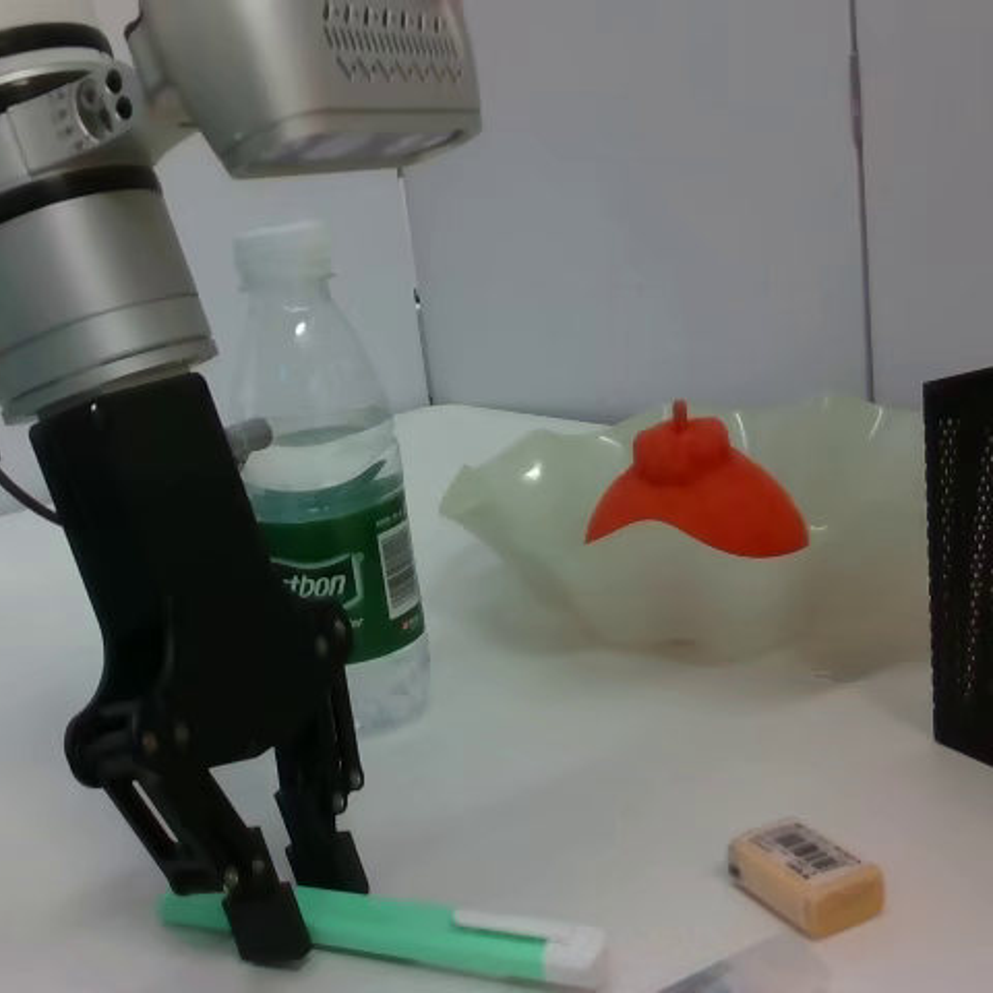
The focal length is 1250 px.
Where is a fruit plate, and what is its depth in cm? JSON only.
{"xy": [646, 588], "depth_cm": 44.2}
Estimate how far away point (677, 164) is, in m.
0.775
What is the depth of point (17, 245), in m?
0.281
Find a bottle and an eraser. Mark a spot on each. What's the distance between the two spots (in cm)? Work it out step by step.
Bottle: pixel (323, 485), depth ~ 41.6 cm
Eraser: pixel (783, 863), depth ~ 30.6 cm
Gap across the image ~ 14.6 cm
Depth gap = 41.6 - 30.6 = 11.0 cm
Distance = sqrt(gap across the image**2 + depth gap**2) = sqrt(14.6**2 + 11.0**2) = 18.3 cm
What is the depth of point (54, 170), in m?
0.279
